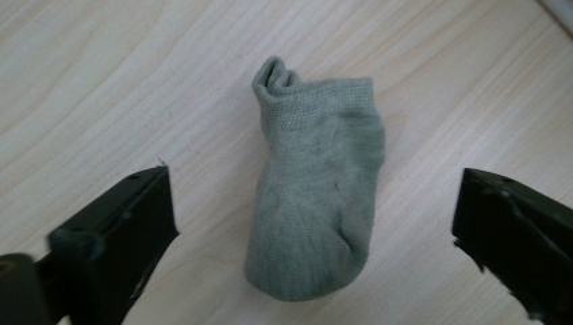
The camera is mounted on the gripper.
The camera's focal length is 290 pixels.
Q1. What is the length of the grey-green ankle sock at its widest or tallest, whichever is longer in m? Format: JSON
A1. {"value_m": 0.080}

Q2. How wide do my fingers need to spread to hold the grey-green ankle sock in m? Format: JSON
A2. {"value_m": 0.047}

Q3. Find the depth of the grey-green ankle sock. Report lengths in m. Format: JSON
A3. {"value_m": 0.108}

